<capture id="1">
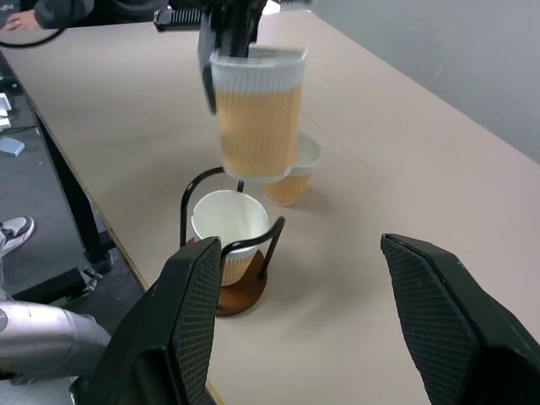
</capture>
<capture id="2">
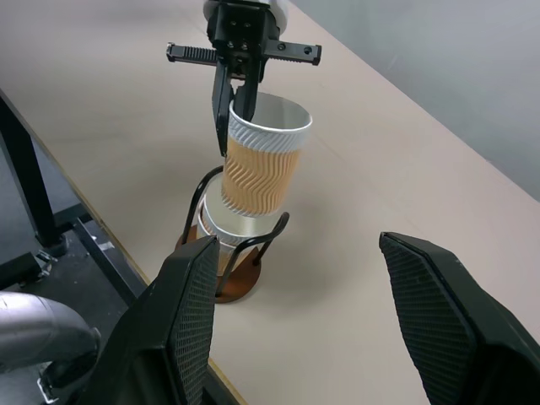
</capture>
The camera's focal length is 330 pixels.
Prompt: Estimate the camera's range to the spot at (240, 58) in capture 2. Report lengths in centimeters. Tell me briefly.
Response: 25.6 cm.

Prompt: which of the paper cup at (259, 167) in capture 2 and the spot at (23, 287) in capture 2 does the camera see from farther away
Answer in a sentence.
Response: It's the spot at (23, 287) in capture 2.

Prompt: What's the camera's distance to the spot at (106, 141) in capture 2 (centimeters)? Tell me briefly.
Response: About 45.2 cm from the camera.

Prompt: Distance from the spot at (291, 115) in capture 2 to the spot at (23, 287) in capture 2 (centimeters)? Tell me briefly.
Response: Just about 110.1 cm.

